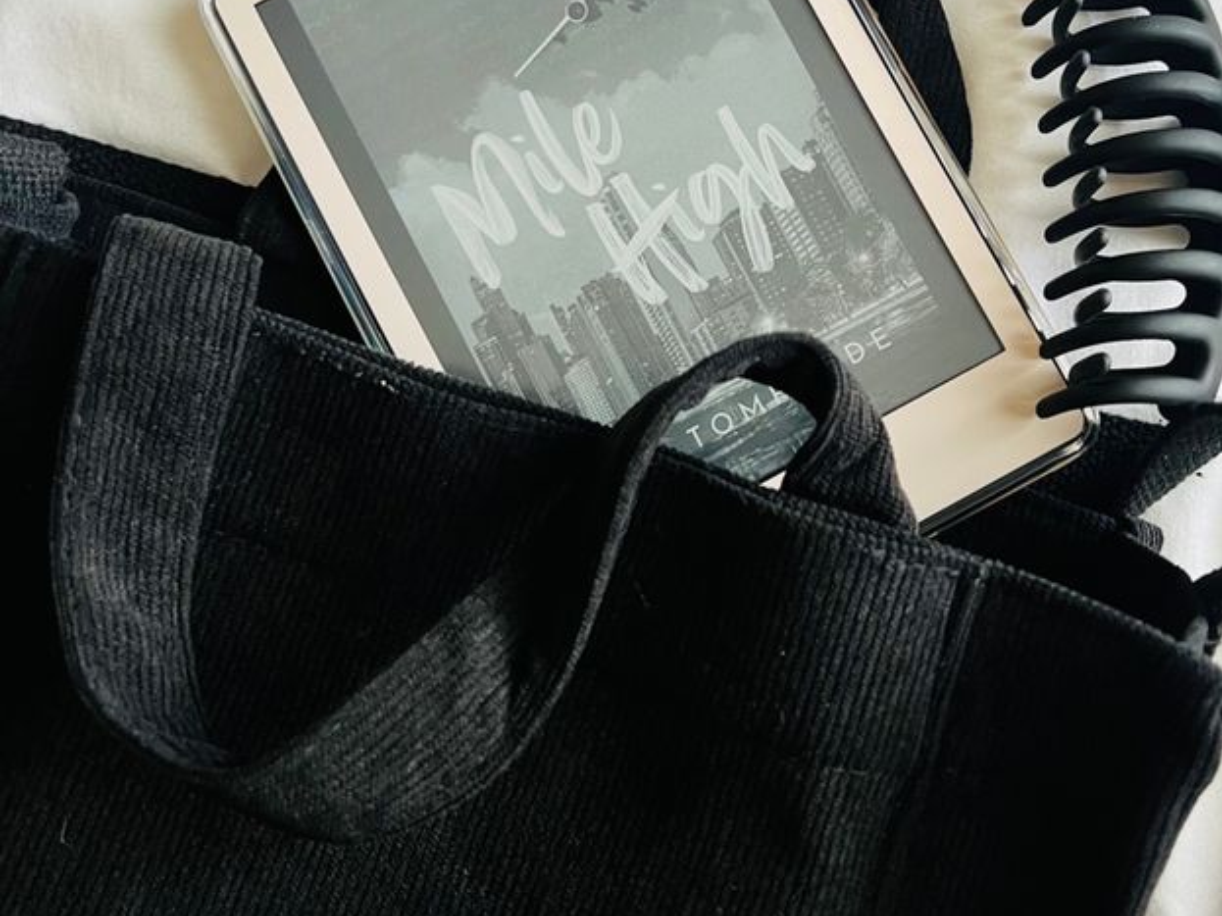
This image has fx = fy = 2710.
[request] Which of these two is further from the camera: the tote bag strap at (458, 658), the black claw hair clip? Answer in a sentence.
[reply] The black claw hair clip is farther.
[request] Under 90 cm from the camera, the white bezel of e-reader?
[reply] yes
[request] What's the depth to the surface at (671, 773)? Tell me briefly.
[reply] About 47.9 cm.
